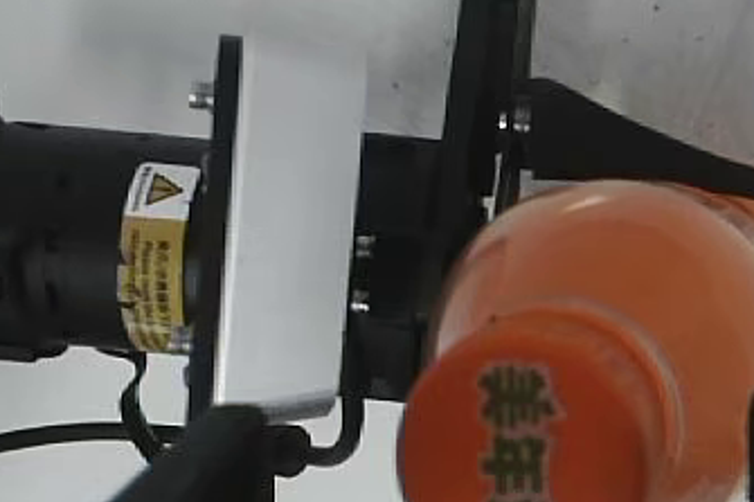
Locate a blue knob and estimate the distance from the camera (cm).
no blue knob in view
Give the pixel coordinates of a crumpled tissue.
not in the image
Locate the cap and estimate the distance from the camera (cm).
(518,451), 12.1 centimeters
